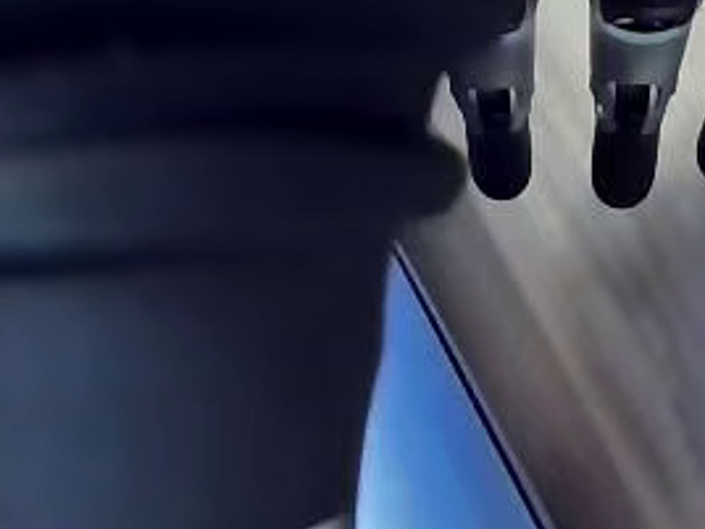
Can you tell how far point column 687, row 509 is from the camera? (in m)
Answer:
0.208m
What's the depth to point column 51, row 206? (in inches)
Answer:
2.1in
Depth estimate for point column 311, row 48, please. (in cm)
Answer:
5.4cm
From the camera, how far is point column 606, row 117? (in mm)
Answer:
140mm
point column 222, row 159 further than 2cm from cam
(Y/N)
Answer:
Y
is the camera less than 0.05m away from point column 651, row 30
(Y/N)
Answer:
N
